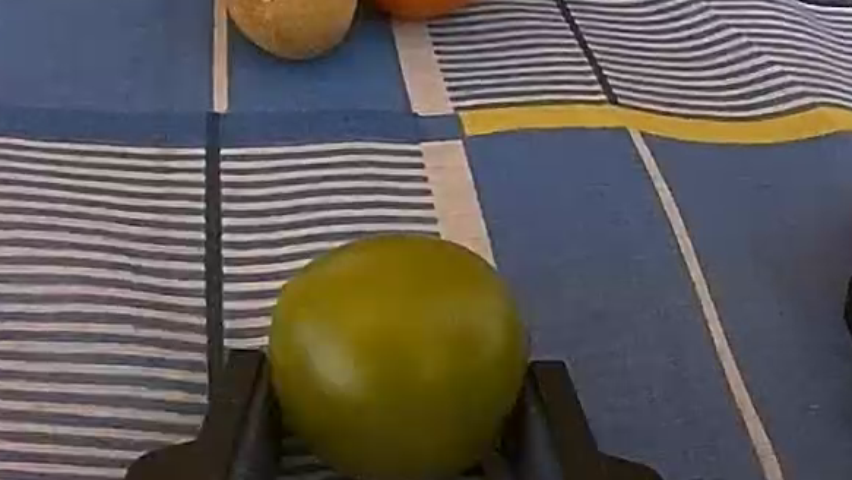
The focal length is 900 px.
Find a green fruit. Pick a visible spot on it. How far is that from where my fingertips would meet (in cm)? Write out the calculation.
Where the fingertips would meet: pixel (388, 382), depth ≈ 13.1 cm
Green fruit: pixel (395, 340), depth ≈ 10.1 cm
Ahead = object depth - fingertip depth = 10.1 - 13.1 = -3.0 cm
Right of the fingertips ≈ 0.1 cm
Down from the fingertips ≈ -1.3 cm
Distance = √(ahead² + right² + down²) = √((-3.0)² + 0.1² + (-1.3)²) = 3.3 cm
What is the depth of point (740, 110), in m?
0.180
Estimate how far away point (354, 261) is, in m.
0.108
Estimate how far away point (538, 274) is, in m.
0.142
